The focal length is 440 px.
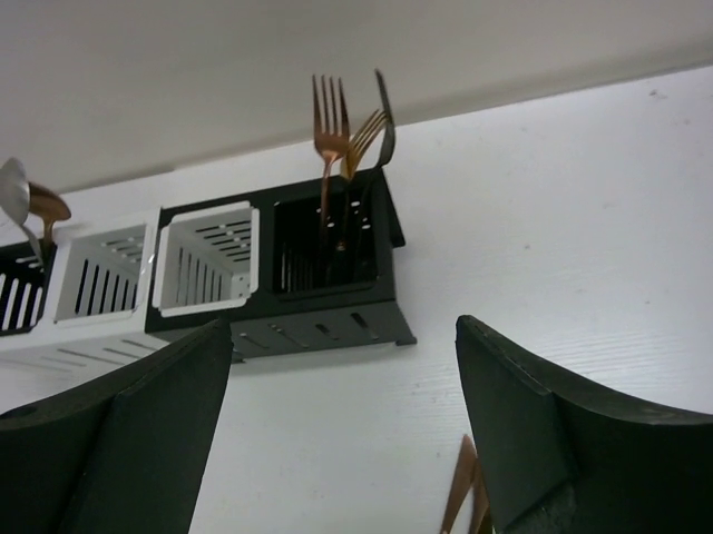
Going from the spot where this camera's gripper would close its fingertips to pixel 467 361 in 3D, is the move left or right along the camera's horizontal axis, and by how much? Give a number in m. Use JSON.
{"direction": "right", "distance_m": 0.038}

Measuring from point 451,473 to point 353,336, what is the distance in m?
0.136

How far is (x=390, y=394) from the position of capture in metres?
0.389

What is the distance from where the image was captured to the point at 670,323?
35.9 centimetres

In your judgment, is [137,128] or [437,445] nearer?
[437,445]

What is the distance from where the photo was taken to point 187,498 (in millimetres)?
110

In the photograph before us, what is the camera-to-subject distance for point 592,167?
0.426 meters

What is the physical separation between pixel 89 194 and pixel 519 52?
546mm

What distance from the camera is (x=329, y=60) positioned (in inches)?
16.74

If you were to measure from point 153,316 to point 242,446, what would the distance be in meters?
0.158

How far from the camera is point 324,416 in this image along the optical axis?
39.6cm

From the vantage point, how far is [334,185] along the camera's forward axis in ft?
1.078

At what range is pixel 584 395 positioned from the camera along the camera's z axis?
7.9 centimetres

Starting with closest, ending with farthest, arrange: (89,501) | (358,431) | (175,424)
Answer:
(89,501)
(175,424)
(358,431)

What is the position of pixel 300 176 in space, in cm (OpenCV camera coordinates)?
(-6.7, -10.8, 50.6)

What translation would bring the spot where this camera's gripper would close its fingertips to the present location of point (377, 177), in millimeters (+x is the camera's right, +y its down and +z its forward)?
(19, -87, 173)

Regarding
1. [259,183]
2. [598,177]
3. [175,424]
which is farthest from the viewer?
[259,183]

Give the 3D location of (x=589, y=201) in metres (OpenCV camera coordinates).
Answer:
(0.219, -0.065, 0.414)

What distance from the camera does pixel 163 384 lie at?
9.7 centimetres

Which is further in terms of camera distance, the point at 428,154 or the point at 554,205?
the point at 428,154

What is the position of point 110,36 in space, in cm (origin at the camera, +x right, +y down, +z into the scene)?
(-21.7, -20.5, 38.1)

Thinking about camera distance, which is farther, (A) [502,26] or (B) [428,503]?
(A) [502,26]

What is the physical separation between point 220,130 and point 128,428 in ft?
1.563

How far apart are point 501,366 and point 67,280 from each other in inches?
14.85

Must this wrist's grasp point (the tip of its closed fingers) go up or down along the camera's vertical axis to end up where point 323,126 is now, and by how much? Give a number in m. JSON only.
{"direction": "up", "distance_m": 0.121}

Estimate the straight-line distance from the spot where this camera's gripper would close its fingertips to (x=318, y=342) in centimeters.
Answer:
22.8

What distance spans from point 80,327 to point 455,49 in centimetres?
41.1
